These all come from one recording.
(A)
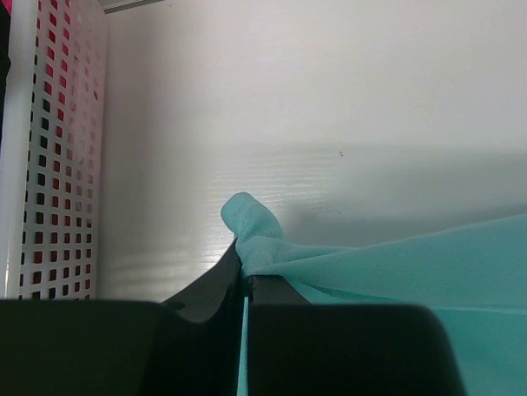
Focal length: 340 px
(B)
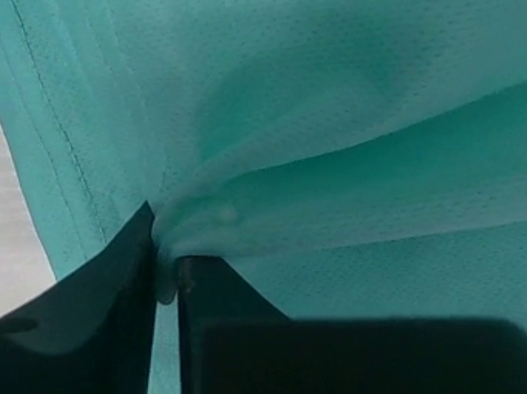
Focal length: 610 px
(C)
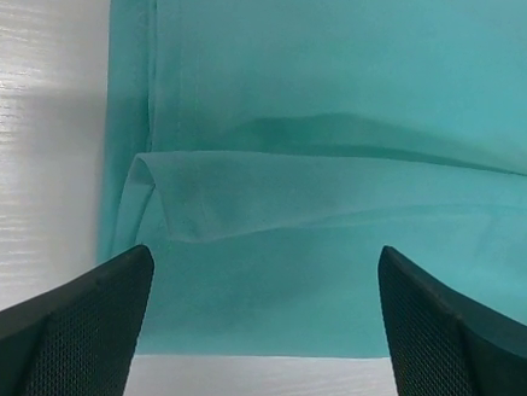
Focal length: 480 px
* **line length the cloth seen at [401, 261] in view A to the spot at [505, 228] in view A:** 6.0 centimeters.
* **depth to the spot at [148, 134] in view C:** 17.8 centimeters.
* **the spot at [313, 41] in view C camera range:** 19.4 centimeters.
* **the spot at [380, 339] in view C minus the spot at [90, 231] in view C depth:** 5.6 centimeters.
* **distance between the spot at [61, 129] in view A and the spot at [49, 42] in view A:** 4.9 centimeters.
